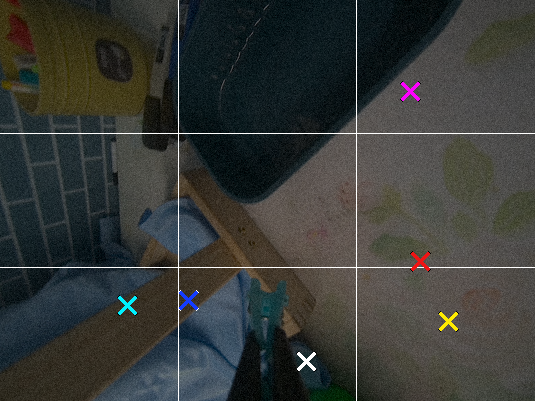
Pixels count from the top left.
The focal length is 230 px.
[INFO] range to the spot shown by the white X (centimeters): 30
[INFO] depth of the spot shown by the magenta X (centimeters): 21
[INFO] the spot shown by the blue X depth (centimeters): 22
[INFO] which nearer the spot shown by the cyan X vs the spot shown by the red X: spot shown by the cyan X
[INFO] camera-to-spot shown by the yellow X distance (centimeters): 23
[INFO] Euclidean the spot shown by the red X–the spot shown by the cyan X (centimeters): 28
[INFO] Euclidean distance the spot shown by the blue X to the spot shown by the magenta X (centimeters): 27
